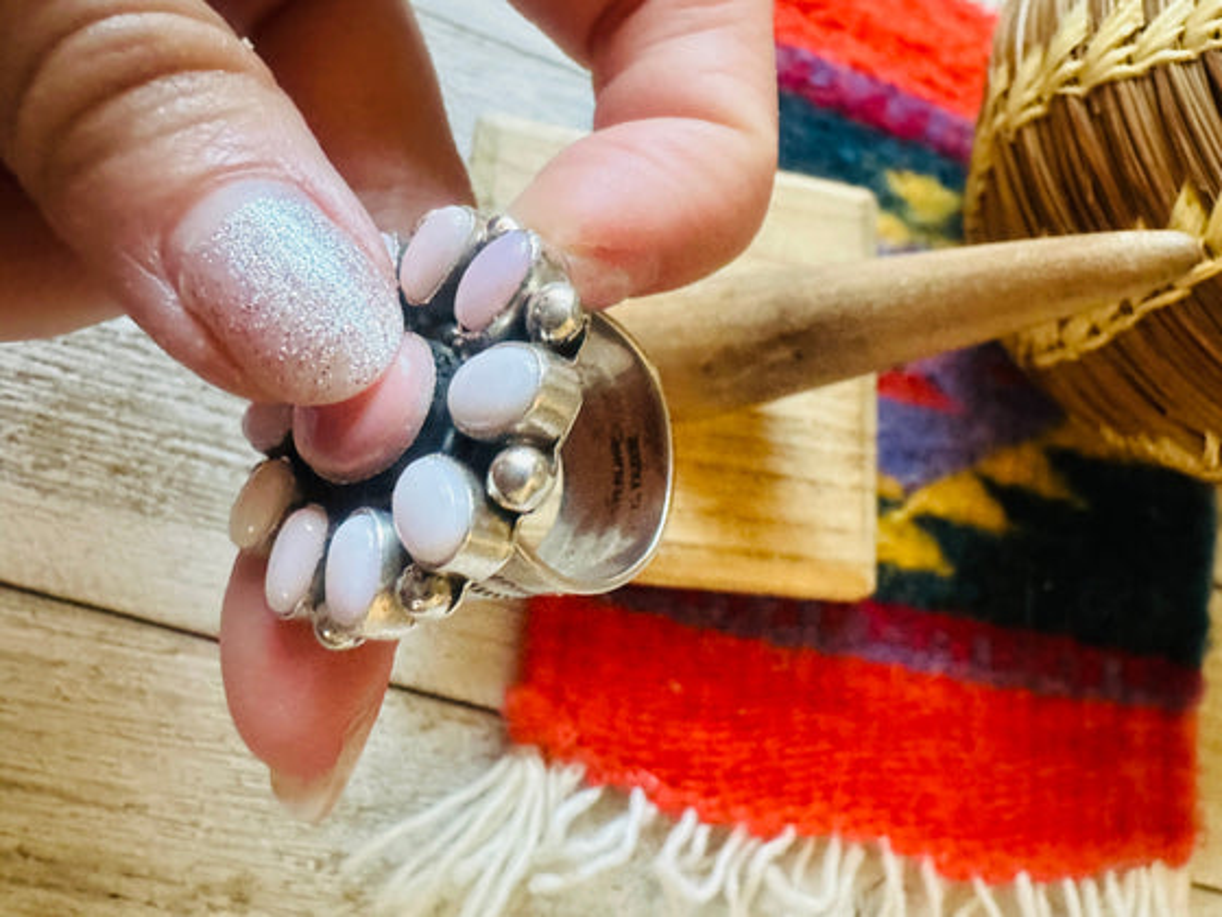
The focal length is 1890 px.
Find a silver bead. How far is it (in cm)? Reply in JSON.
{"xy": [520, 479], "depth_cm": 14.6}
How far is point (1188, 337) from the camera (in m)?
0.20
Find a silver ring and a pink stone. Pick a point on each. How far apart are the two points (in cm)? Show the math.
Silver ring: at (478, 453), depth ~ 15.1 cm
Pink stone: at (354, 568), depth ~ 15.2 cm
Offset in the image plane ~ 1.4 cm
Depth offset = 15.2 - 15.1 = 0.1 cm
Straight-line distance = sqrt(offset in the image plane**2 + depth offset**2) = sqrt(1.4**2 + 0.1**2) = 1.4 cm
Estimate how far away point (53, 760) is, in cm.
19.3
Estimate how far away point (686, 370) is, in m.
0.20
